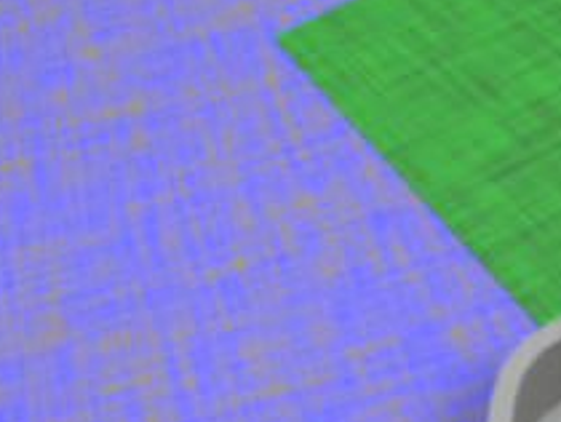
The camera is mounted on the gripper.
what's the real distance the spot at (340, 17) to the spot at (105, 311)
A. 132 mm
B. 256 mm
A.
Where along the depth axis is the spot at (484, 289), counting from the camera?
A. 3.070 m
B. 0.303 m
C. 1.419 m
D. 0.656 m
B.
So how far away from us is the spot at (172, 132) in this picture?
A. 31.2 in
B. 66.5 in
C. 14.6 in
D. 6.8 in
C.
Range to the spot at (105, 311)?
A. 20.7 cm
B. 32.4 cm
B.
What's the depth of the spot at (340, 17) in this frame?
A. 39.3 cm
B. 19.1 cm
A.
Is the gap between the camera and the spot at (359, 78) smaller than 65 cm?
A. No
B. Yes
B.
